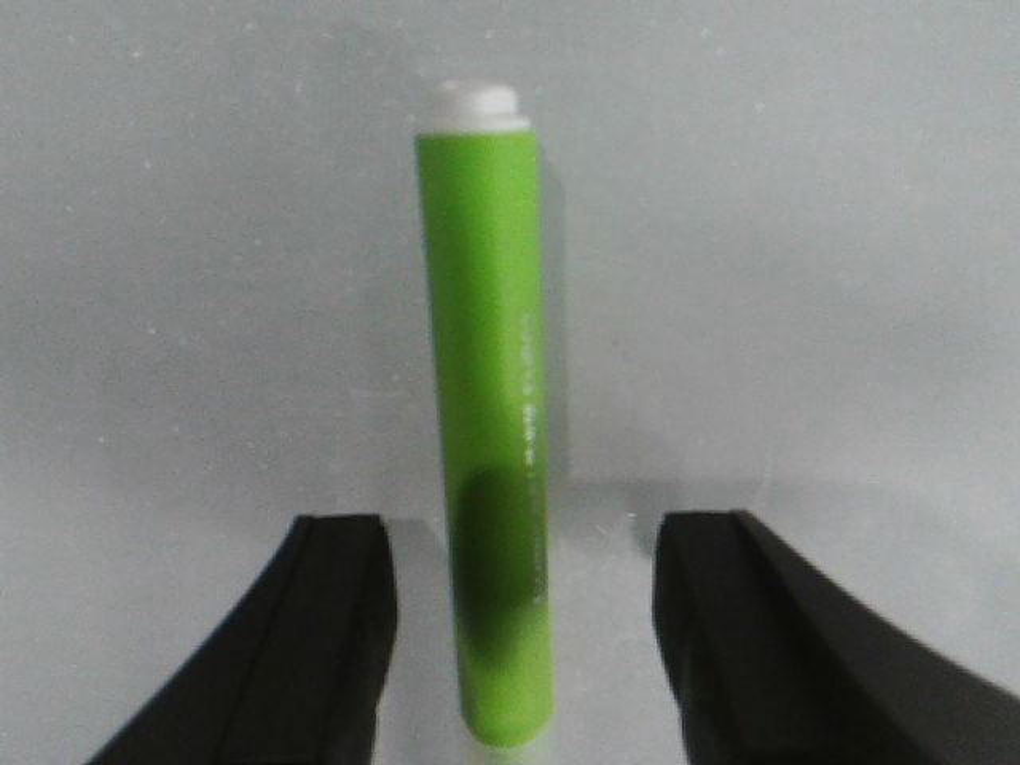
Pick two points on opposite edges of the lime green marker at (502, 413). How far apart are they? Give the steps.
Real span ≈ 1.4 cm
Opposite edges: (440, 416), (544, 411)
Span in the image = √((544 - 440)² + (416 - 411)²) = 104 px
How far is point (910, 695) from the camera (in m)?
0.069
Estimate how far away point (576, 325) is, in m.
0.118
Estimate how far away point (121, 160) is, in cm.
11.4
